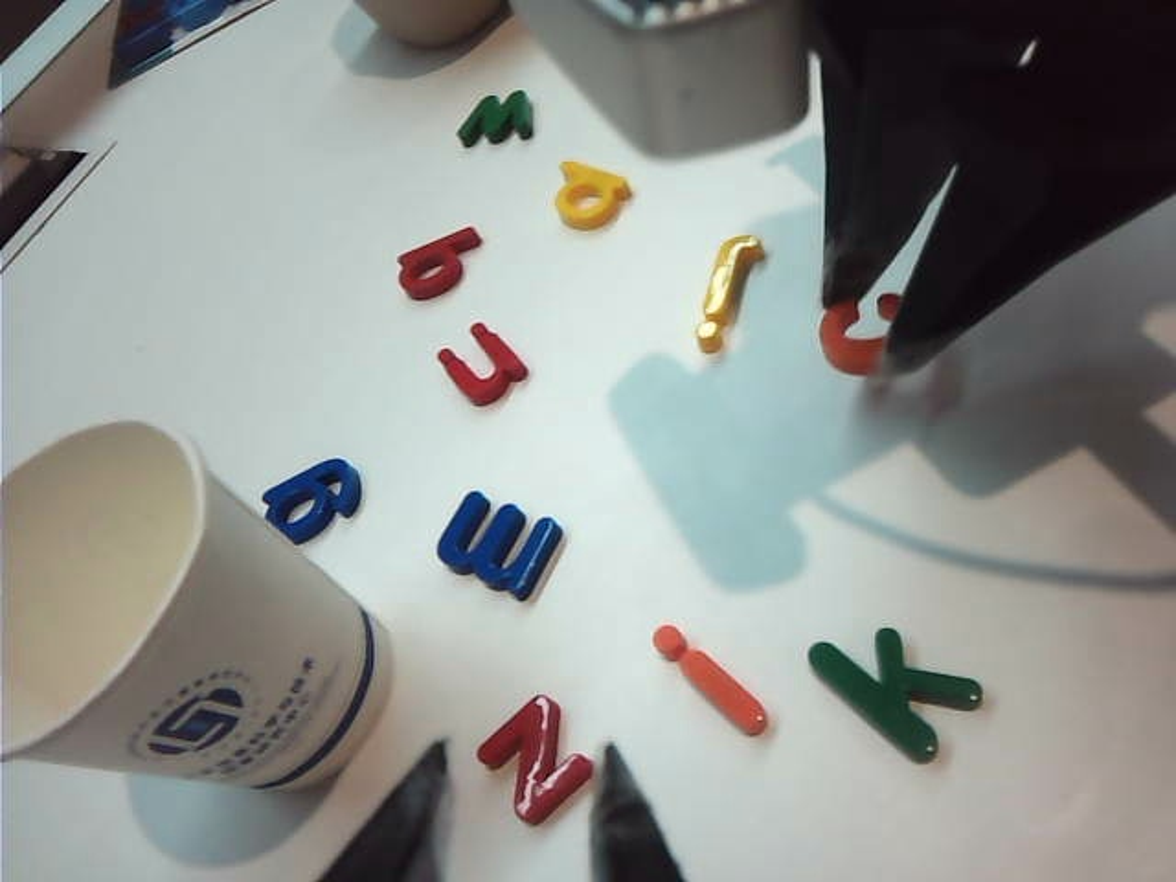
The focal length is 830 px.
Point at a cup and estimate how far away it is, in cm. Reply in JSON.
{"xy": [177, 644], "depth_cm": 15.4}
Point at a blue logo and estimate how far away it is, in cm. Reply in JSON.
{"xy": [203, 721], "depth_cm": 16.8}
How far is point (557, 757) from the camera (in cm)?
19.9
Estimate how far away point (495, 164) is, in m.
0.330
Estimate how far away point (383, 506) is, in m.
0.258
